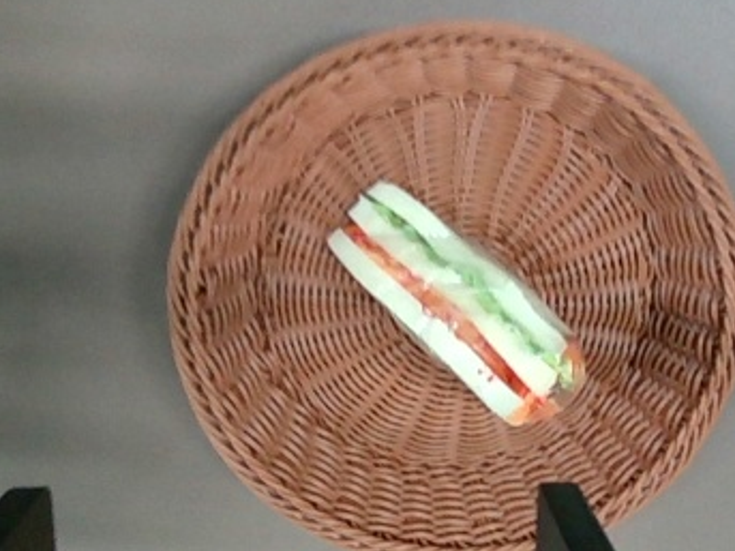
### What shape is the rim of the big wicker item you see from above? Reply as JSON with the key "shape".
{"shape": "round"}

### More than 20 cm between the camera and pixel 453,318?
Yes.

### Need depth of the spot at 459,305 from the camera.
The camera is 38.1 cm from the spot at 459,305.

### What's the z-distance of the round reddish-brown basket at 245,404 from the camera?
It's about 46.2 cm away.

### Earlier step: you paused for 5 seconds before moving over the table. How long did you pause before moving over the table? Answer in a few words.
5 seconds

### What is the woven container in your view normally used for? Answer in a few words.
Holding or serving items

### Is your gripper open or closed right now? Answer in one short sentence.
The gripper is open.

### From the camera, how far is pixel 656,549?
It's 52.9 cm away.

